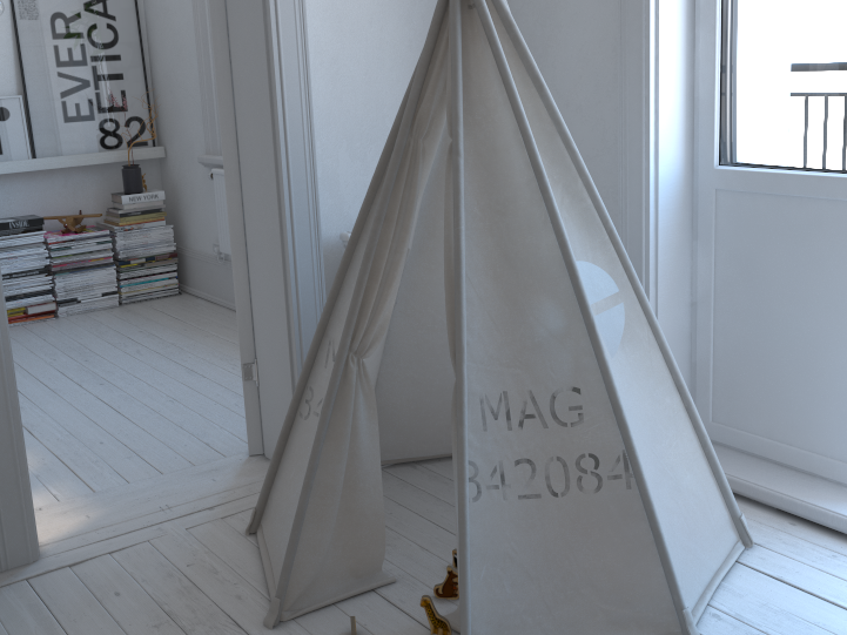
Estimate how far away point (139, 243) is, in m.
5.33
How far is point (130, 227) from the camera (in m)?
5.38
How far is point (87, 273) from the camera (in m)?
5.22
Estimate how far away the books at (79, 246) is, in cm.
519.7
